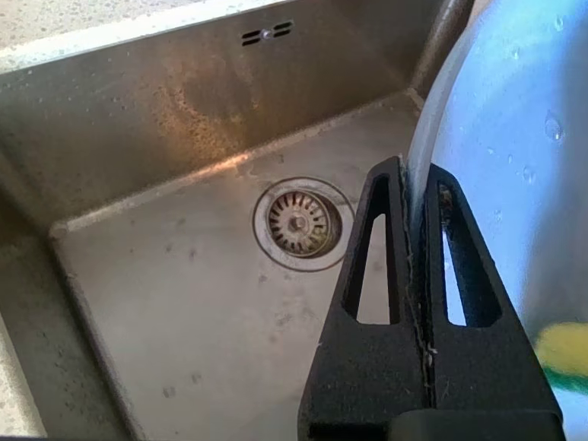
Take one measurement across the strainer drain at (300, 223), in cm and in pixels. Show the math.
Real span ≈ 10.7 cm
Opposite edges: (289, 267), (313, 178)
Span in the image = √((313 - 289)² + (267 - 178)²) = 92 px
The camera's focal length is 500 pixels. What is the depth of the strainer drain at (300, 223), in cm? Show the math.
Depth = focal length · real span / span in the image = 500 · 10.7 / 92 = 58.2 cm
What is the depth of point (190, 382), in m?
0.444
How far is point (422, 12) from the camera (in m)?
0.510
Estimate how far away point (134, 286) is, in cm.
47.2
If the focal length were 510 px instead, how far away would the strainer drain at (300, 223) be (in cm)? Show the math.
Depth = focal length · real span / span in the image = 510 · 10.7 / 92 = 59.3 cm
